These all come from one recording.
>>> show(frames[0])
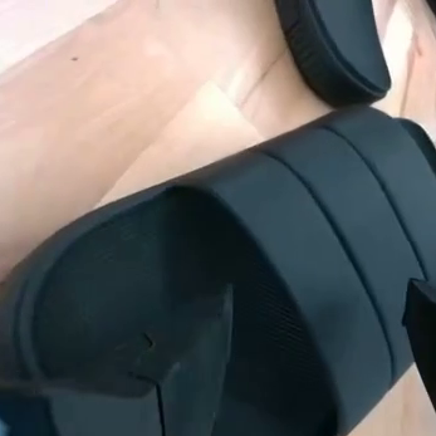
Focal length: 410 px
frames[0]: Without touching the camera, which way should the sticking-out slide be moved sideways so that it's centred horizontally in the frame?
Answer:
left
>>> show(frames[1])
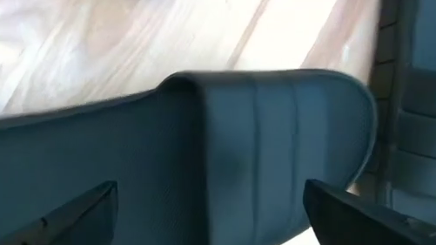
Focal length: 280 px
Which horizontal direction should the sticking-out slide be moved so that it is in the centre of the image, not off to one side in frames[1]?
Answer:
right
